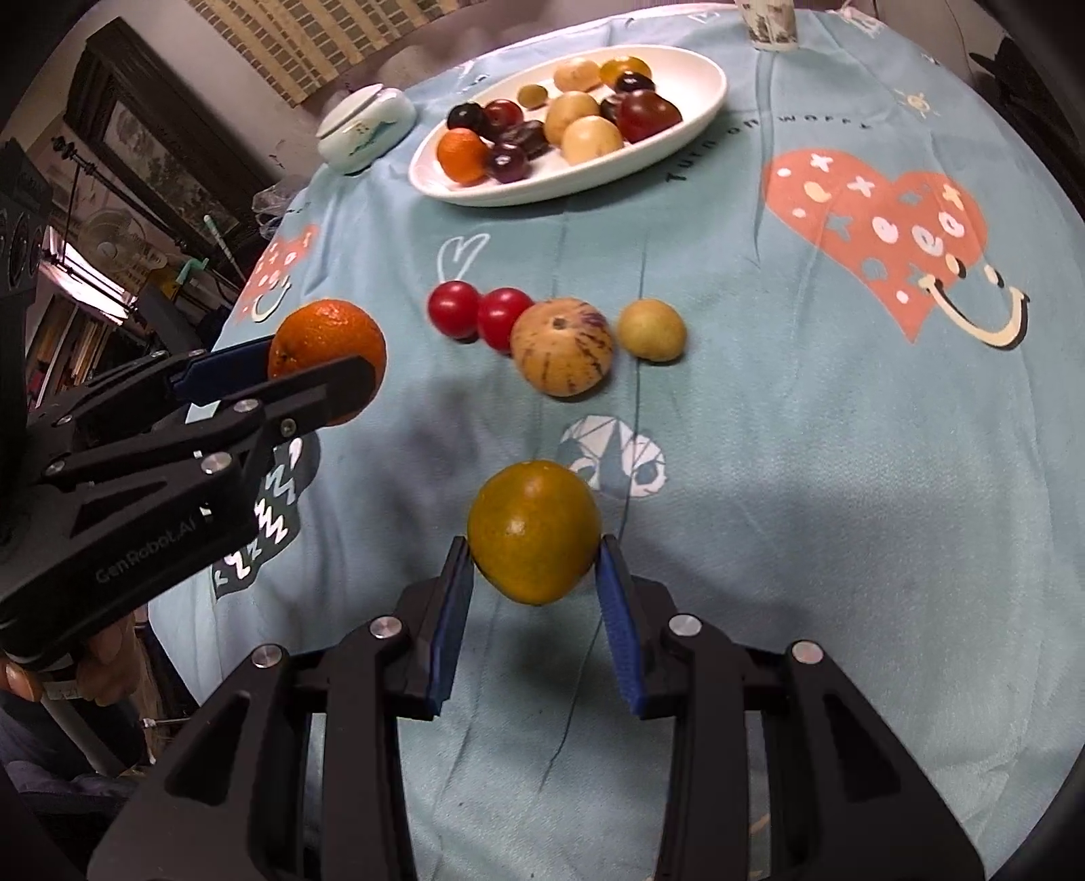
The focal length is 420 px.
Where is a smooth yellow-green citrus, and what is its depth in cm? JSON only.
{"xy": [533, 521], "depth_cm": 10.4}
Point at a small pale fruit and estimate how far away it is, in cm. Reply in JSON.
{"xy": [649, 325], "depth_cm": 15.3}
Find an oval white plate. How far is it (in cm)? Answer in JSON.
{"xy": [551, 181], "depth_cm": 19.2}
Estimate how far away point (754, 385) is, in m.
0.148
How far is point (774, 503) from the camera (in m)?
0.131
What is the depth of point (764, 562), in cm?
12.5
